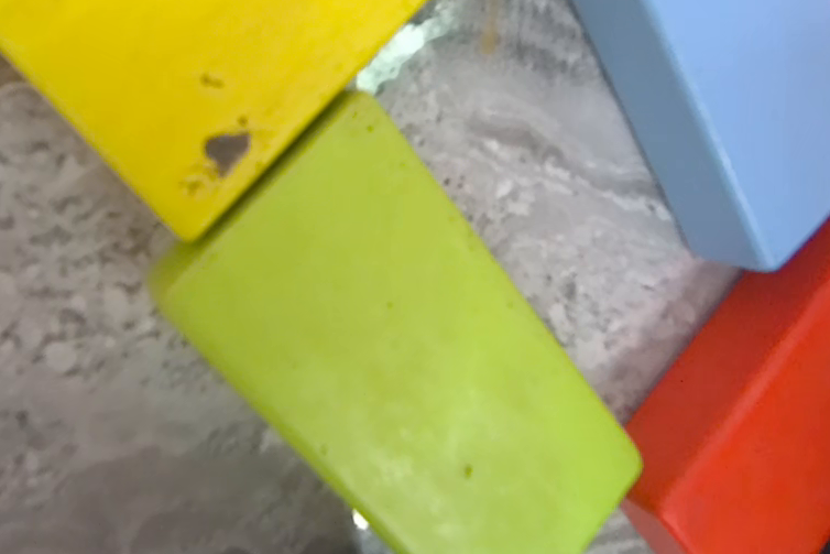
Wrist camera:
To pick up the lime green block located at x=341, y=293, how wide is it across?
0.029 meters
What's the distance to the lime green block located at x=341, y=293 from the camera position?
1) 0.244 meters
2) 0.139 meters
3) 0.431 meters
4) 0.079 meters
4
